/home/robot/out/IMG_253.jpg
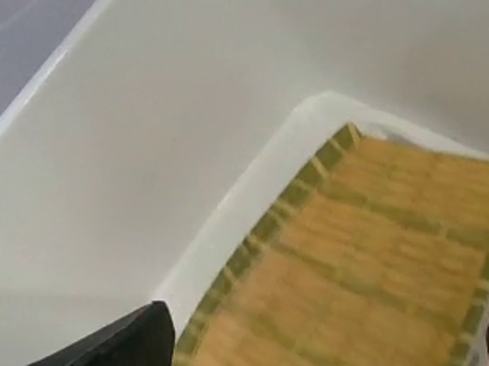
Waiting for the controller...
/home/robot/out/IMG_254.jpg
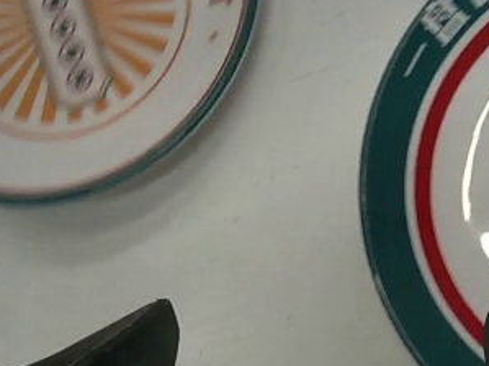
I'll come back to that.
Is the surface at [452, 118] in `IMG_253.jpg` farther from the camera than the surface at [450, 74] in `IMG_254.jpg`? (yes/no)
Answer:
Yes.
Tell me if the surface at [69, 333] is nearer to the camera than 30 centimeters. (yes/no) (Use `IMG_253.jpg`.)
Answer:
No.
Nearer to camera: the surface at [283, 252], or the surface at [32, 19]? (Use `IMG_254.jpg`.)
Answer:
surface at [283, 252]
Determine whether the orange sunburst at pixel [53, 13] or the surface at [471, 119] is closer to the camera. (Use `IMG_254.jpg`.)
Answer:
surface at [471, 119]
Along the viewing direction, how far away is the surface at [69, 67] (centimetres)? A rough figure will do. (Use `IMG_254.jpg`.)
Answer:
35
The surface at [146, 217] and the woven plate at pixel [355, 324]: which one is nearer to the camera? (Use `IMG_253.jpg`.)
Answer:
woven plate at pixel [355, 324]
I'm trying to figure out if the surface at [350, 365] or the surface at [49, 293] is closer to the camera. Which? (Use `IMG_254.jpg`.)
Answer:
surface at [350, 365]
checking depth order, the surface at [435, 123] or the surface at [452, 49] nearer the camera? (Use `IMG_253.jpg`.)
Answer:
surface at [452, 49]
